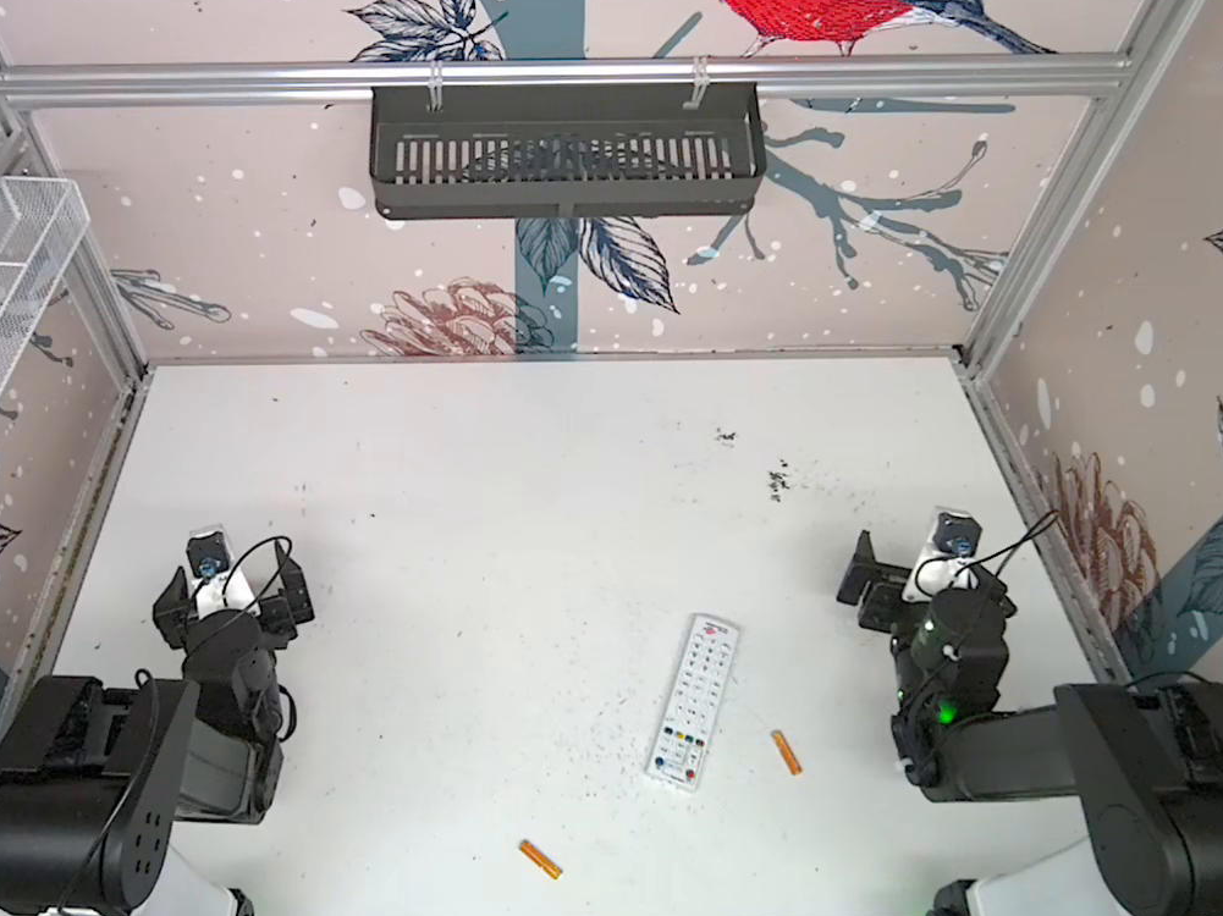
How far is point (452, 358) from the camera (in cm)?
129.5
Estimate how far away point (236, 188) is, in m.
1.10
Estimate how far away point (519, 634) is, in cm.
97.5
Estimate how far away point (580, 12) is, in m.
0.95
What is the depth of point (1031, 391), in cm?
117.0
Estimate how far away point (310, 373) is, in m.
1.26
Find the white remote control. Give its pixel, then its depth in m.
(683, 748), 0.870 m
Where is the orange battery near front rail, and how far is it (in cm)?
(525, 846), 82.8 cm
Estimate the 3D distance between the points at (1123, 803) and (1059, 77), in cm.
79.3
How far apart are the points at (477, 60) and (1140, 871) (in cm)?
90.2
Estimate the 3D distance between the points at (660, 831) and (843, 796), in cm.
19.3
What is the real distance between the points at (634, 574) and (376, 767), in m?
0.36
